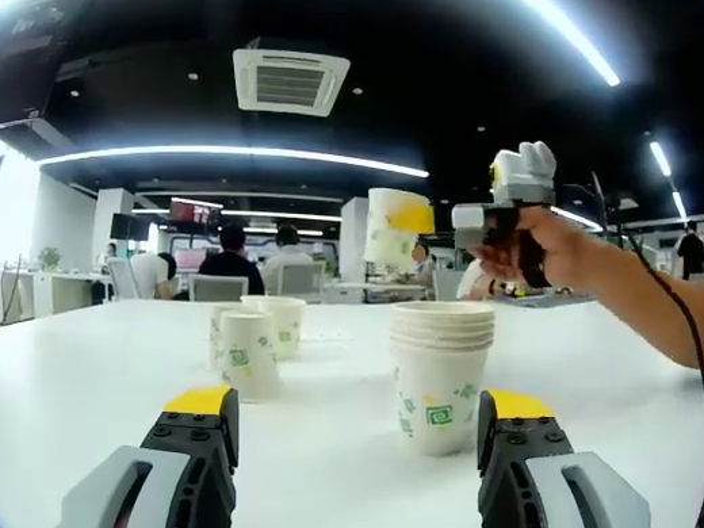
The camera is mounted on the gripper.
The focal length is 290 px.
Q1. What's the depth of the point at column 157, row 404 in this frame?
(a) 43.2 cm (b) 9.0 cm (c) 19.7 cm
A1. (c)

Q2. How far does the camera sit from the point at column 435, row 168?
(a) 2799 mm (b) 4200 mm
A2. (b)

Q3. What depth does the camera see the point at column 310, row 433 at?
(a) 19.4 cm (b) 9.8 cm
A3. (a)

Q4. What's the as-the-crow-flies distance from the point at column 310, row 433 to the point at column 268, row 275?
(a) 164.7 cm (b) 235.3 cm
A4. (b)

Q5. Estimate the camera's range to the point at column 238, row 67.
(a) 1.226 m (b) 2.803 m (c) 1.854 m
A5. (c)

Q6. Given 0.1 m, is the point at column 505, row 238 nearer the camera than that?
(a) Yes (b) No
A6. (b)

